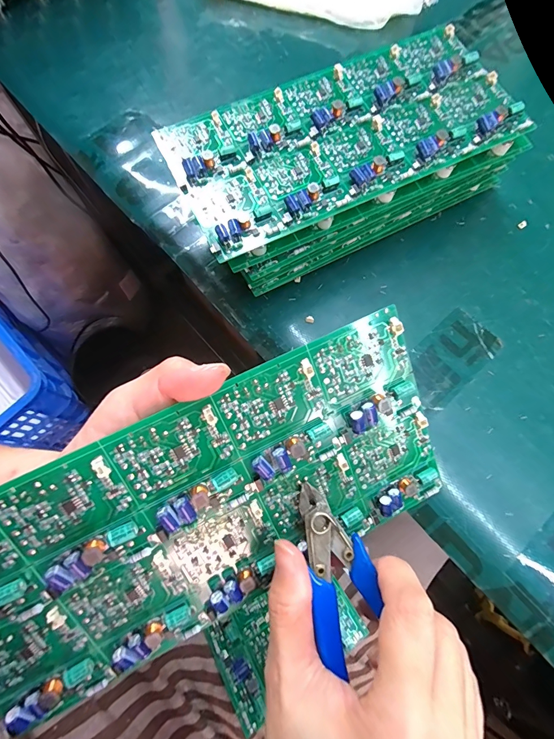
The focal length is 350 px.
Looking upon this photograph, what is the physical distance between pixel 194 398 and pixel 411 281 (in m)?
0.20

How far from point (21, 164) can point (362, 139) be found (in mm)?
635

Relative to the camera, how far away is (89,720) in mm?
201

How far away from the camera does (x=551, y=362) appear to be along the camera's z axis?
247 millimetres

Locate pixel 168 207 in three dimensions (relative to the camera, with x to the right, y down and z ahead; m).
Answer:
(-0.088, -0.131, 0.284)

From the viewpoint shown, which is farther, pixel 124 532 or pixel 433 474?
pixel 433 474

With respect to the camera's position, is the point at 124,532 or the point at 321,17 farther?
the point at 321,17

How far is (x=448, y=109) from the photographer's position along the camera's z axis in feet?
0.75

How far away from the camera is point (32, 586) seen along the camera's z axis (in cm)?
13.9

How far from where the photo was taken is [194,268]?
27.1 cm

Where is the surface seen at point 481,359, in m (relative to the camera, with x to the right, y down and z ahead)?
(0.146, -0.007, 0.248)

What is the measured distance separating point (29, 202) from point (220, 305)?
0.56 m

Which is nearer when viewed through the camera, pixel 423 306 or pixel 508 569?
pixel 508 569

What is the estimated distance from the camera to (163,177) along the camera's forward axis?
294mm

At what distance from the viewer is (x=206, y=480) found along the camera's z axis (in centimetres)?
15.0

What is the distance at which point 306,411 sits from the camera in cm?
15.6

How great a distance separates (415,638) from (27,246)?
790mm

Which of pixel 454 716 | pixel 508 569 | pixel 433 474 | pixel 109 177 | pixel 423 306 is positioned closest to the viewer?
pixel 454 716

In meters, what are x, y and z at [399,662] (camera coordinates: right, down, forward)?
(0.046, 0.109, 0.129)

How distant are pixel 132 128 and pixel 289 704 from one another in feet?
1.35

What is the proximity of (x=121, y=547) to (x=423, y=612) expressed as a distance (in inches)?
4.89

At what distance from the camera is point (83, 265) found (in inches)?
27.99

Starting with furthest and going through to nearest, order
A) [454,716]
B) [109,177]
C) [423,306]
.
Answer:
1. [109,177]
2. [423,306]
3. [454,716]
